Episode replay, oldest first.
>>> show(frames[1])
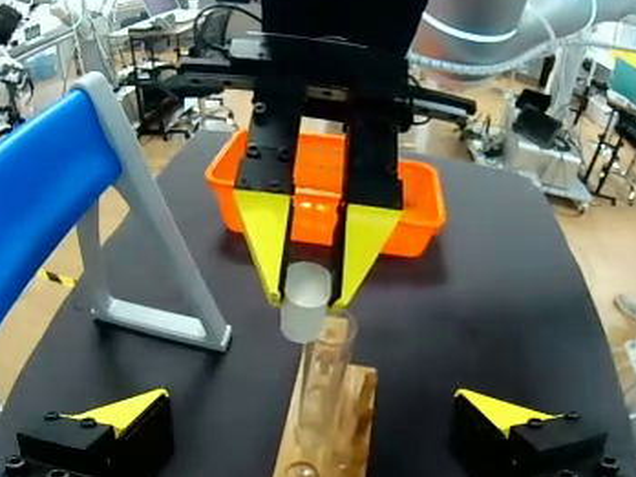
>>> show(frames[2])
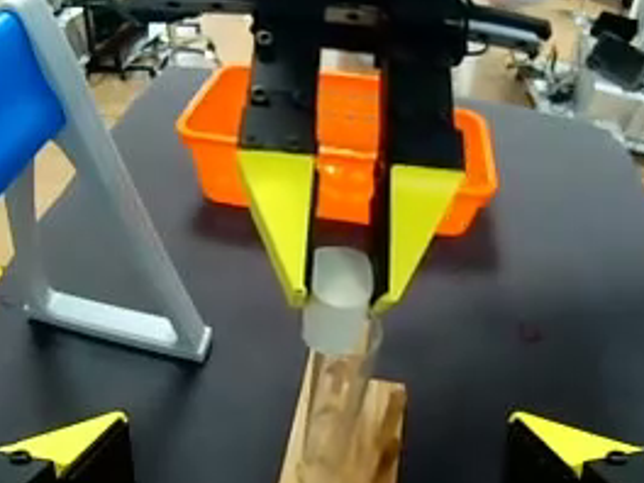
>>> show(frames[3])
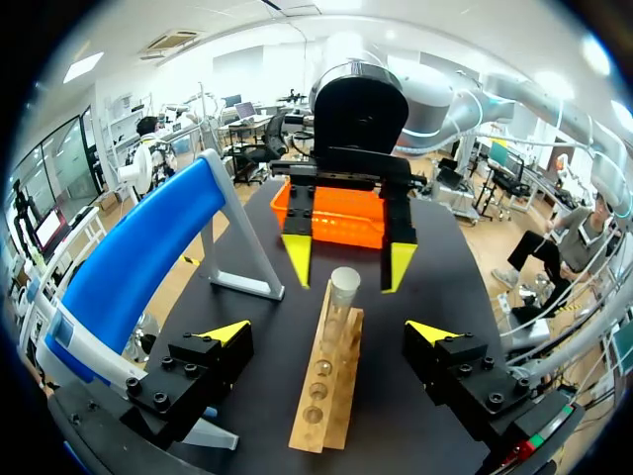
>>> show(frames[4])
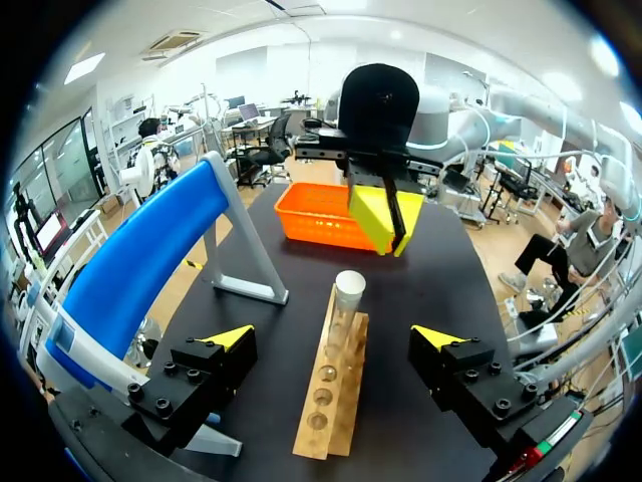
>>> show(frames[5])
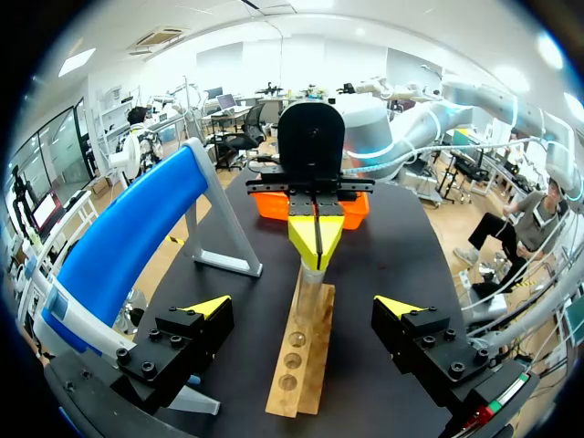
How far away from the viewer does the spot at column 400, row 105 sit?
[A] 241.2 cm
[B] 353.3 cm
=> B
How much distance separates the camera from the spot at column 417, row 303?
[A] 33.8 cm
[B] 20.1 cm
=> A
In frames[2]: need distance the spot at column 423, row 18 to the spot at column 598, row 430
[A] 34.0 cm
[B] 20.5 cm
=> A
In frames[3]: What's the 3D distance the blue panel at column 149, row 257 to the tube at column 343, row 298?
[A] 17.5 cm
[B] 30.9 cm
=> A
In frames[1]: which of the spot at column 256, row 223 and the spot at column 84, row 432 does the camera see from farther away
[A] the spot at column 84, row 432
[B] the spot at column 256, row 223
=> B
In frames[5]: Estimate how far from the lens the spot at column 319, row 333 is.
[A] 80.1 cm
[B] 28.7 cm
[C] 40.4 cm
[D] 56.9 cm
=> B
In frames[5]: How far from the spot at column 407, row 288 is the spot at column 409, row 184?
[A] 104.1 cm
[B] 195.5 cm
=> B
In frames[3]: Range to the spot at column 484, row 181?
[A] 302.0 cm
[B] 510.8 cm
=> A
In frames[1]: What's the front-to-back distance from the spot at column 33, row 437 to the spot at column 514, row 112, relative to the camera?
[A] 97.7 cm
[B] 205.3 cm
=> B
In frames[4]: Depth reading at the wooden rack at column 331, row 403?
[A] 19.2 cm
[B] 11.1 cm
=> A
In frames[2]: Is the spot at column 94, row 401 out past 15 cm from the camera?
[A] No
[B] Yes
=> B
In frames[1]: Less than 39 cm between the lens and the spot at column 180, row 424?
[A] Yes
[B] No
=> A
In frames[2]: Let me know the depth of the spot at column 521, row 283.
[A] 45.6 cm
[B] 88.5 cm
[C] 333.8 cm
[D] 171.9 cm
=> A
